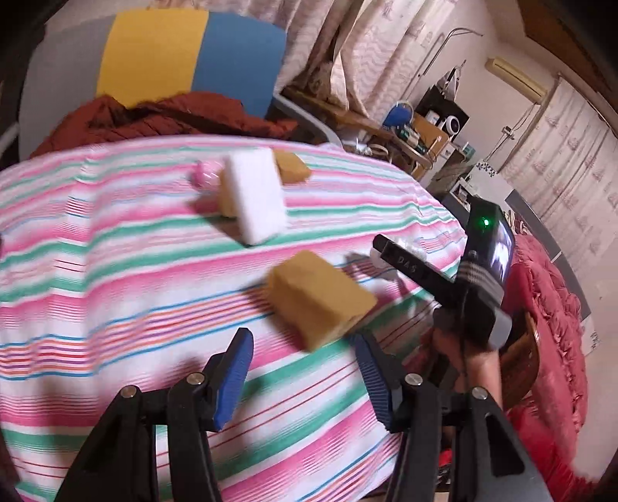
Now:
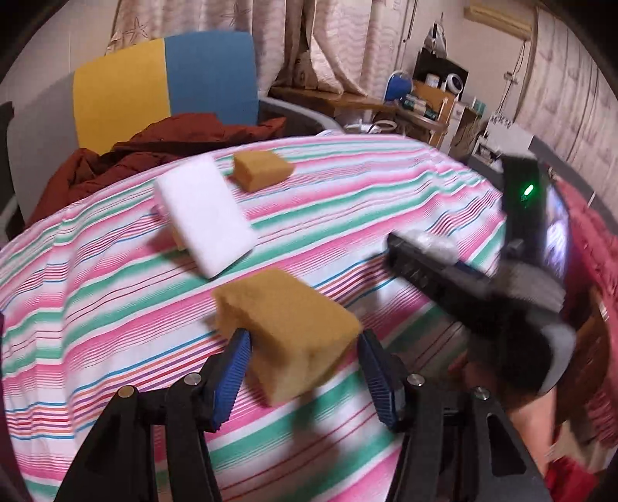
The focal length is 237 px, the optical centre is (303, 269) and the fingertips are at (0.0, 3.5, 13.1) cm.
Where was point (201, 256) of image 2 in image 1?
[251, 227]
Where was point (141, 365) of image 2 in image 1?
[189, 304]
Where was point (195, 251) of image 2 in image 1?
[246, 222]
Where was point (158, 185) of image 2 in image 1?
[230, 161]
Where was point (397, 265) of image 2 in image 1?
[393, 258]
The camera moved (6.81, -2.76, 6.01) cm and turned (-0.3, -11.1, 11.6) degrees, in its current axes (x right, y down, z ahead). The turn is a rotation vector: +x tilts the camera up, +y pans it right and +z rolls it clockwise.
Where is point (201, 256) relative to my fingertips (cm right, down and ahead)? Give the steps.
In image 1: (251, 227)
Lens distortion: small
Corrected for the turn = (251, 227) rotated by (0.3, 11.1, -11.6) degrees = (290, 233)
Parallax in x = 290 - 201 = 89 px
Pixels from centre = 290 - 303 = -13 px
Depth = (focal length * move right - pixels from centre * move ahead) / parallax = (237 * 6.81 - (-13) * 6.01) / 89 = (1613.97 - (-78.13)) / 89 = 1692.1 / 89 = 19.0 cm
Right of the camera ~ -8.7 cm
Down from the camera ~ -1.1 cm
From the fingertips = (right, down, depth) - fingertips = (-8.7, -1.1, 19.0) - (0.0, 3.5, 13.1) = (-8.7, -4.6, 5.9) cm
If I closed now, would that point be between the fingertips? no
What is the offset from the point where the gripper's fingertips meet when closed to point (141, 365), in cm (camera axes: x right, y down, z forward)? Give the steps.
In image 1: (189, 304)
Lens distortion: too large to triangulate
Depth by eye ~ 13.4 cm
Right of the camera ~ -11.9 cm
Down from the camera ~ 7.1 cm
From the fingertips = (right, down, depth) - fingertips = (-11.9, 7.1, 13.4) - (0.0, 3.5, 13.1) = (-11.9, 3.6, 0.3) cm
If I closed now, would that point be between the fingertips? no
